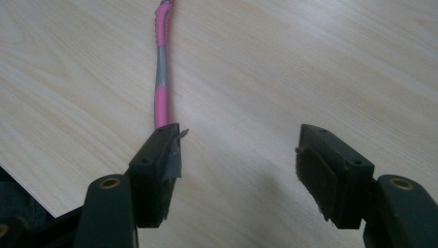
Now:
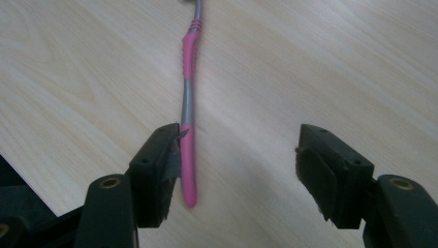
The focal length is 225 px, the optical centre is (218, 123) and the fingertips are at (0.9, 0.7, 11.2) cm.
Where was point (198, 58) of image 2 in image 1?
[172, 29]
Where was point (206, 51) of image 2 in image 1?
[179, 23]
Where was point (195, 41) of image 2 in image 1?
[168, 13]
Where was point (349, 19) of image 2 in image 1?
out of view
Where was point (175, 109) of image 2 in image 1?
[150, 78]
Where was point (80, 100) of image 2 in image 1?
[51, 76]
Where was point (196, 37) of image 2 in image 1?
[169, 9]
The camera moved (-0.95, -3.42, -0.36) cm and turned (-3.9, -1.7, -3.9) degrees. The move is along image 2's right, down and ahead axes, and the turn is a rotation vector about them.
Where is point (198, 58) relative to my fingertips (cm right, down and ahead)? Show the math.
In image 1: (172, 29)
Lens distortion: small
Corrected for the turn = (172, 29) rotated by (3.9, 1.7, 3.9) degrees = (185, 8)
Parallax in y = 8 - 58 = -50 px
Pixels from centre = 8 - 123 = -115 px
Depth = (focal length × move down - pixels from centre × move ahead) / parallax = (225 × (-3.42) - (-115) × (-0.36)) / (-50) = (-769.5 - 41.4) / (-50) = -810.9 / (-50) = 16.2 cm
Right of the camera = (x - centre x) × depth / focal length = (198 - 218) × 16.2 / 225 = -1.4 cm
Down from the camera = (y - centre y) × depth / focal length = (58 - 123) × 16.2 / 225 = -4.7 cm
From the fingertips = (right, down, depth) - fingertips = (-1.4, -4.7, 16.2) - (0.9, 0.7, 11.2) = (-2.3, -5.4, 5.0) cm
If I closed now, would that point be between the fingertips? no
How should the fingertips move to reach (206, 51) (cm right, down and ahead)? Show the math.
In image 1: (179, 23)
Lens distortion: small
Corrected for the turn = (179, 23) rotated by (3.9, 1.7, 3.9) degrees = (192, 2)
Parallax in y = 2 - 51 = -49 px
Pixels from centre = 2 - 123 = -121 px
Depth = (focal length × move down - pixels from centre × move ahead) / parallax = (225 × (-3.42) - (-121) × (-0.36)) / (-49) = (-769.5 - 43.56) / (-49) = -813.06 / (-49) = 16.6 cm
Right of the camera = (x - centre x) × depth / focal length = (206 - 218) × 16.6 / 225 = -0.9 cm
Down from the camera = (y - centre y) × depth / focal length = (51 - 123) × 16.6 / 225 = -5.3 cm
From the fingertips = (right, down, depth) - fingertips = (-0.9, -5.3, 16.6) - (0.9, 0.7, 11.2) = (-1.8, -6.0, 5.4) cm
If I closed now, would that point be between the fingertips? no
